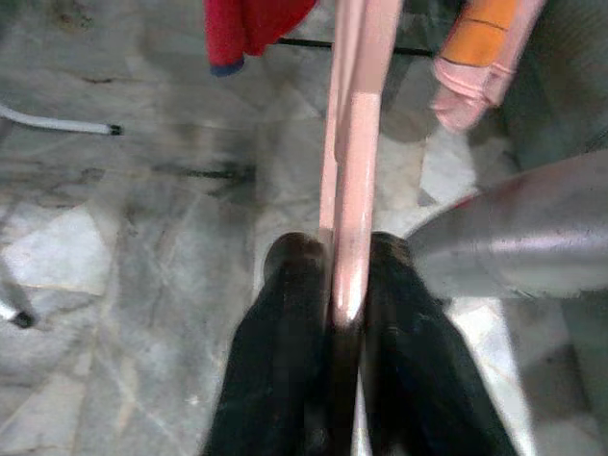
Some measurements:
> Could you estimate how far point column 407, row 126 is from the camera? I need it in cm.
Its depth is about 103.3 centimetres.
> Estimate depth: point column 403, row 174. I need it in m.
Maybe 0.963 metres.
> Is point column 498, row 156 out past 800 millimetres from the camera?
Yep
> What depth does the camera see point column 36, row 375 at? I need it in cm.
Maybe 71.2 centimetres.
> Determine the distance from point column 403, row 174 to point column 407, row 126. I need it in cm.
Roughly 15.7 centimetres in a straight line.
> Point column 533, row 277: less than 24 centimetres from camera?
Nope
